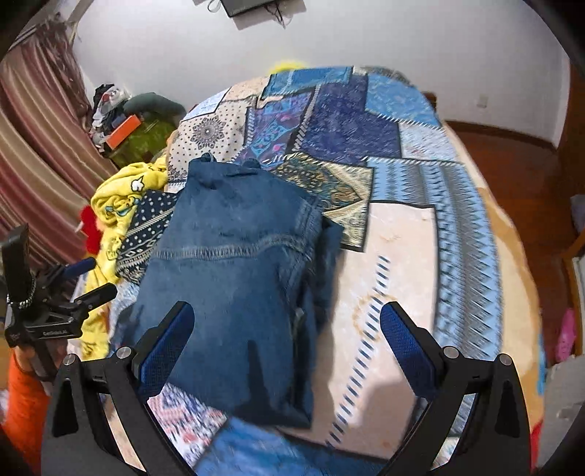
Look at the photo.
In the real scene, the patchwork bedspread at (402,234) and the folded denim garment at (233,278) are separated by 20cm, point to point.
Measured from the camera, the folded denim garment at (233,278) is 20cm away.
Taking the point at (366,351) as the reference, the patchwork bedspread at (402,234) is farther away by 5cm.
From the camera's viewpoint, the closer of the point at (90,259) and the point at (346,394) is the point at (346,394).
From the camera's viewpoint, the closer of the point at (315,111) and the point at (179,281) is the point at (179,281).
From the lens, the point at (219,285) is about 20cm away.
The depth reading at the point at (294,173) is 35cm.
